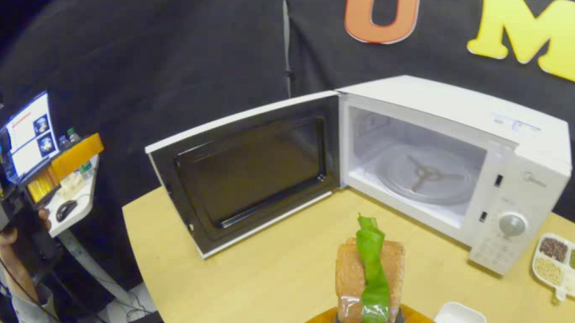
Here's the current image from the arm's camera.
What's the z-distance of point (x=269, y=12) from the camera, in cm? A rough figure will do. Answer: 84 centimetres
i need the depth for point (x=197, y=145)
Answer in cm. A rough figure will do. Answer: 42 centimetres
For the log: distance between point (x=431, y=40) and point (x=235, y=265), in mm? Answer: 803 millimetres
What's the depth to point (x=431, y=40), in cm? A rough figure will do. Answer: 62 centimetres
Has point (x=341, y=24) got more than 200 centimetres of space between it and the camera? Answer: no
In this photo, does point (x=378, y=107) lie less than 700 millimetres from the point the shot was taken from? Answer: yes
